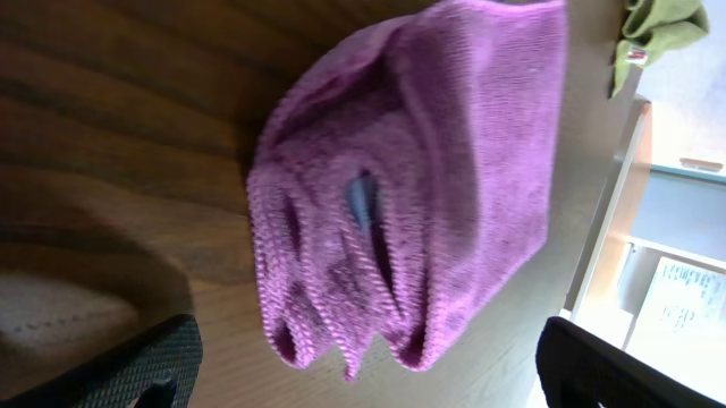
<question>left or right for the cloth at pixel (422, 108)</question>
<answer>right</answer>
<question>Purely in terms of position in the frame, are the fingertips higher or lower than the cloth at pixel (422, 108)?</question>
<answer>lower</answer>
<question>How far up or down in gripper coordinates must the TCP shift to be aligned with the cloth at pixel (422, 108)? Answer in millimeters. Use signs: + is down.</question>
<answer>-51</answer>
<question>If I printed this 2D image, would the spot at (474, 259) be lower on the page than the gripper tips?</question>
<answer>no</answer>
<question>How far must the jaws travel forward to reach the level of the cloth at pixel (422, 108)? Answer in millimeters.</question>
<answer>34</answer>
